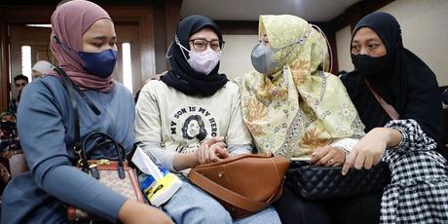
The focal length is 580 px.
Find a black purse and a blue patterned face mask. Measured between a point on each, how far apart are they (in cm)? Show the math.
Black purse: at (335, 180), depth ≈ 179.2 cm
Blue patterned face mask: at (99, 62), depth ≈ 179.4 cm
Offset across the image ≈ 81.1 cm
Depth offset = 179.4 - 179.2 = 0.2 cm
Straight-line distance = √(offset across the image² + depth offset²) = √(81.1² + 0.2²) = 81.1 cm
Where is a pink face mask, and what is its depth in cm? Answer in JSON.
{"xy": [202, 59], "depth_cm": 211.3}
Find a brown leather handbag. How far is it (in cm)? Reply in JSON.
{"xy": [242, 181], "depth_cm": 175.1}
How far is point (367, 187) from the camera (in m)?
1.827
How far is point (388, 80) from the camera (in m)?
2.141
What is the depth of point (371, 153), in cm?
175.2
